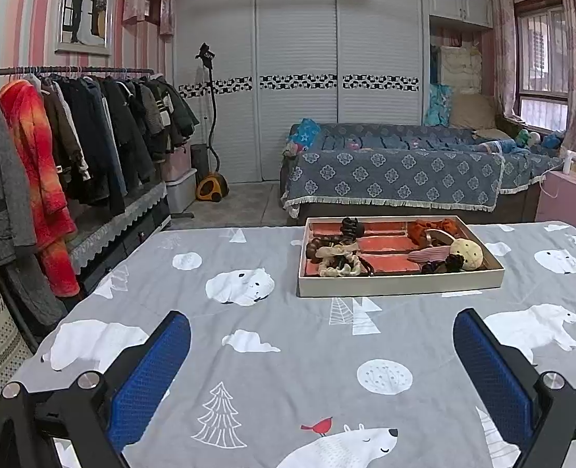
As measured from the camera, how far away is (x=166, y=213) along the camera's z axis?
274.3cm

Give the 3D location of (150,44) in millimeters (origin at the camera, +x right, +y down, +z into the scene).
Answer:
(-1526, -1982, 2776)

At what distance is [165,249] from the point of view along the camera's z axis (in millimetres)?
629

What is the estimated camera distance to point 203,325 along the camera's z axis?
42.0 cm

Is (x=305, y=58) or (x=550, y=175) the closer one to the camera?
(x=550, y=175)

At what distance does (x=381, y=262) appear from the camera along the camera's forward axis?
548 millimetres

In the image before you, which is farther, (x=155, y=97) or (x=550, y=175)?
(x=155, y=97)

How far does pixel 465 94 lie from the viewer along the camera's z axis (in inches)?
127.74

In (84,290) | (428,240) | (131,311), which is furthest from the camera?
(84,290)

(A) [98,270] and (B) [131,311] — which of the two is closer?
(B) [131,311]

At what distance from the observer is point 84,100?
1.336 metres

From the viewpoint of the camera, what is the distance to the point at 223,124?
3.561 metres

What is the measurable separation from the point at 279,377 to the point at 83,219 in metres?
2.027

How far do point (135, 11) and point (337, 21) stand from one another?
85.23 inches

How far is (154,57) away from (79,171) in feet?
7.549

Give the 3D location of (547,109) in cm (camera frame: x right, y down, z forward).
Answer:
(270.4, -131.5, 237.3)

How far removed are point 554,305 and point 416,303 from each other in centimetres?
23.2

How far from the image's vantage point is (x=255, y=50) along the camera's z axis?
3200 mm

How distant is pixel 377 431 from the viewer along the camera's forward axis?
0.831 feet

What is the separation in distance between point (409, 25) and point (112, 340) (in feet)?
12.959

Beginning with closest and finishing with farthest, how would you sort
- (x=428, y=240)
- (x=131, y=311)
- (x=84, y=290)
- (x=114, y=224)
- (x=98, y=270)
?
1. (x=131, y=311)
2. (x=428, y=240)
3. (x=84, y=290)
4. (x=98, y=270)
5. (x=114, y=224)

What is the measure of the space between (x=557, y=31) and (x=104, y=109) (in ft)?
12.933

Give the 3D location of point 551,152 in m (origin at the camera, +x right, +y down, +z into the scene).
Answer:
(2.283, -0.701, 2.042)
